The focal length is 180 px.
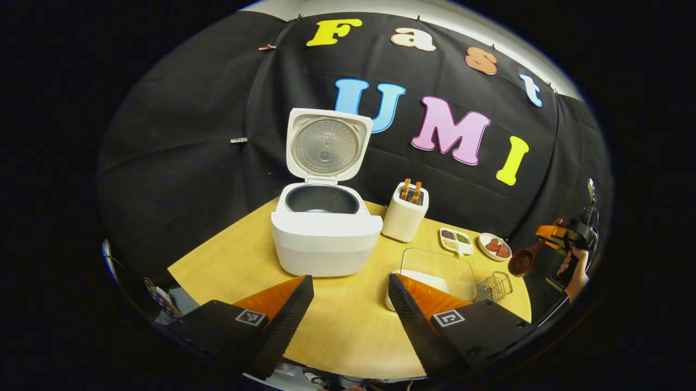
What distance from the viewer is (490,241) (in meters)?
0.621

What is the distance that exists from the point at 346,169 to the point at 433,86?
60.0 cm

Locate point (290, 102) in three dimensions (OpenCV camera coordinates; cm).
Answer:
(-30.2, -54.8, 70.3)

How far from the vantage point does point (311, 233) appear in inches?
11.31

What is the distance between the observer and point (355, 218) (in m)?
0.333

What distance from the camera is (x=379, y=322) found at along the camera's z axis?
28.5 cm

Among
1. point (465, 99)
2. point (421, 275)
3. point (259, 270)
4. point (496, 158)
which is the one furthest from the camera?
point (496, 158)

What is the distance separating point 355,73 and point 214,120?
2.356 feet

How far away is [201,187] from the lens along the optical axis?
634mm

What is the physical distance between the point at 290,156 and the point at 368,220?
310 millimetres

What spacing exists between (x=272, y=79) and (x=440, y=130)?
906 mm

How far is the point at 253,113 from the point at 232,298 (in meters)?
0.949

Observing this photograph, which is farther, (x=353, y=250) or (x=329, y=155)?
(x=329, y=155)

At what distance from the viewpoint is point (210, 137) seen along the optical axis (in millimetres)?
587

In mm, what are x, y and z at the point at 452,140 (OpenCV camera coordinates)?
(444, -291, 630)

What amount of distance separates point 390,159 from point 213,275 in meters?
0.806

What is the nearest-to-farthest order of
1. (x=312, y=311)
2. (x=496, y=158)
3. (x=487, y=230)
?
(x=312, y=311) → (x=496, y=158) → (x=487, y=230)

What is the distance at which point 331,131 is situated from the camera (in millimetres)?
449

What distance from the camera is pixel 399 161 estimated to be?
0.741 metres

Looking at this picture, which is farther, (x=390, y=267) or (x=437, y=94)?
(x=437, y=94)

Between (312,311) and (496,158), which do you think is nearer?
(312,311)

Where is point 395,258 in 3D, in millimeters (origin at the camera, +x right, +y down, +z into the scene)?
(138, 209, 496)

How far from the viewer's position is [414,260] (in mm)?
497
